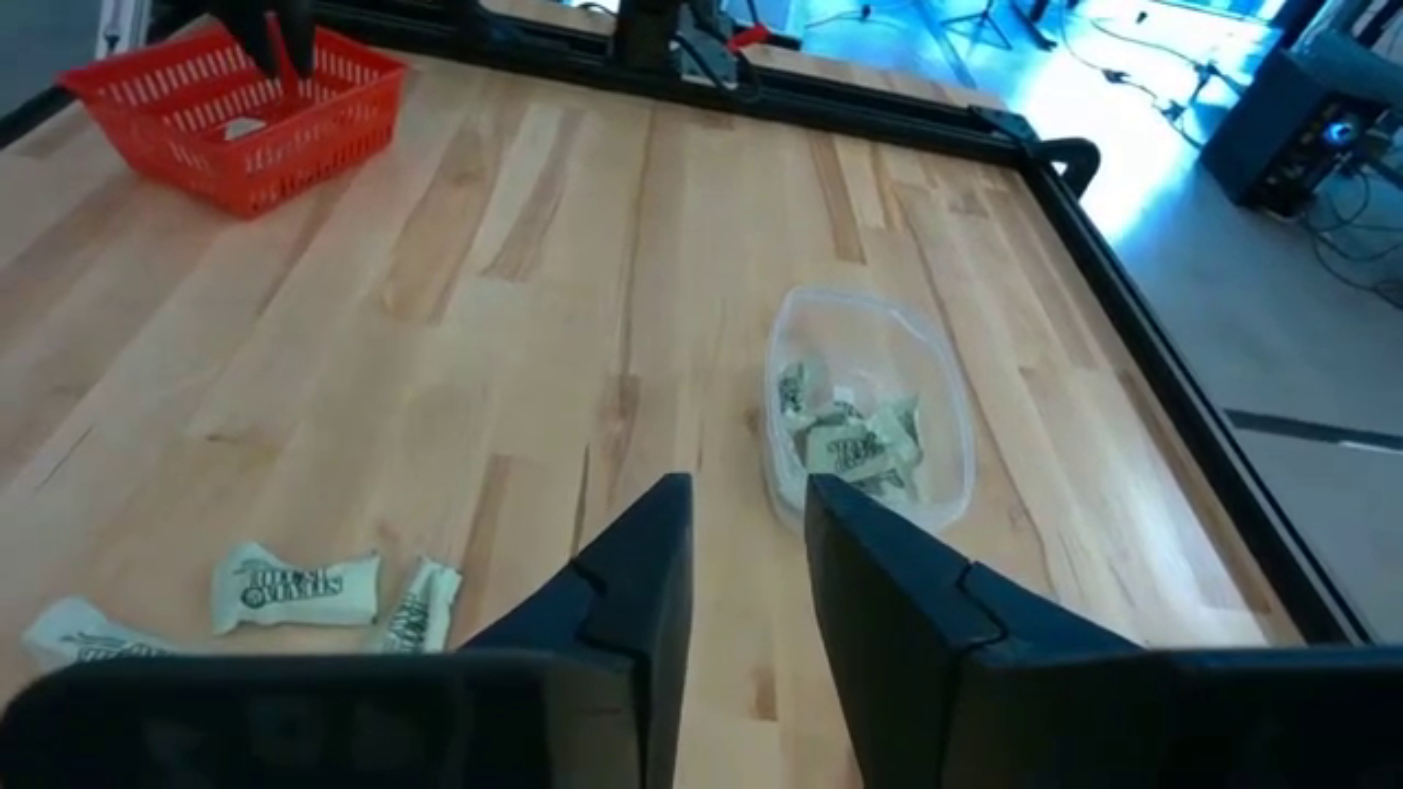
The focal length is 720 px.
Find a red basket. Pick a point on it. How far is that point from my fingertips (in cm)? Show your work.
Where the fingertips would meet: at (765, 514), depth ≈ 10.9 cm
Red basket: at (163, 95), depth ≈ 42.7 cm
Ahead = object depth − fingertip depth = 42.7 − 10.9 = 31.8 cm
Right of the fingertips ≈ -33.2 cm
Down from the fingertips ≈ -19.8 cm
Total distance = √(ahead² + right² + down²) = √(31.8² + (-33.2)² + (-19.8)²) = 50.1 cm
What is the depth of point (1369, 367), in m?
2.252
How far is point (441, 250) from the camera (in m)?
0.424
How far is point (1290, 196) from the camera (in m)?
2.927
